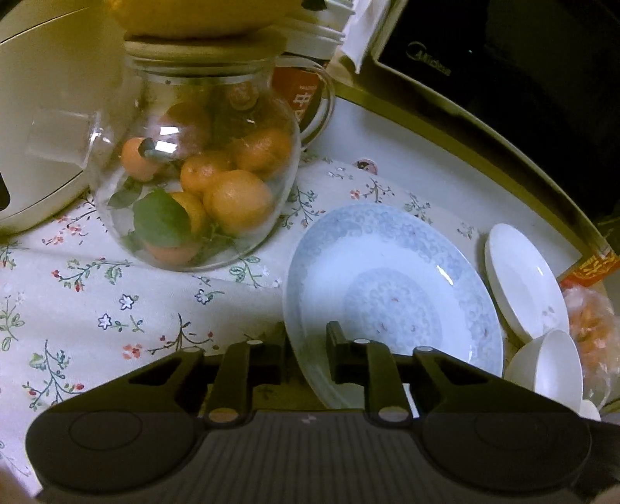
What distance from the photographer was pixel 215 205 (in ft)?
0.496

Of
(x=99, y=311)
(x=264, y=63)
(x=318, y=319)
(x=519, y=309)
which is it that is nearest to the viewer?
(x=264, y=63)

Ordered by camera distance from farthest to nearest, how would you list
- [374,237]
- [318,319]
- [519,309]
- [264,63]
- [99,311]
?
[519,309], [374,237], [318,319], [99,311], [264,63]

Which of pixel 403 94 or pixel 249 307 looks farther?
pixel 403 94

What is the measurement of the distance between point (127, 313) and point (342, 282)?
0.459ft

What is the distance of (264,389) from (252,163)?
0.420ft

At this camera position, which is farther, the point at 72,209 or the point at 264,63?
the point at 72,209

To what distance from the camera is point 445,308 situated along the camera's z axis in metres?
0.220

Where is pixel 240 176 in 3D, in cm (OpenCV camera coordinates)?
(-3.8, -4.9, 15.6)

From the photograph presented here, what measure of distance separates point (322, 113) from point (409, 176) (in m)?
0.139

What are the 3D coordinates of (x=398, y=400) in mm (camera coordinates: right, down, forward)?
(23, 35, 64)

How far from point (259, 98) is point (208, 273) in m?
0.105

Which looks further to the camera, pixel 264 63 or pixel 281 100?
pixel 281 100

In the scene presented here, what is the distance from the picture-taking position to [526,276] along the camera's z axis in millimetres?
304

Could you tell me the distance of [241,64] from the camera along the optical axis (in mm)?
100

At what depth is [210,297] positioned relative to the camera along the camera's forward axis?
0.521ft

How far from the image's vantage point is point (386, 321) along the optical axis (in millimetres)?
196

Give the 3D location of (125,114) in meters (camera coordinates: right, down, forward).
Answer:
(-0.090, -0.074, 0.108)

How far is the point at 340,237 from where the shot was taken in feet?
0.687

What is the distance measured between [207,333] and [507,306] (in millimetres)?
259

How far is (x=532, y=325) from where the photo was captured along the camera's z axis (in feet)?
0.846

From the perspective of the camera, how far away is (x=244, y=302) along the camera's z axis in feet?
0.545

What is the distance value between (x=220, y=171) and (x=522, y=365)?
0.825 feet
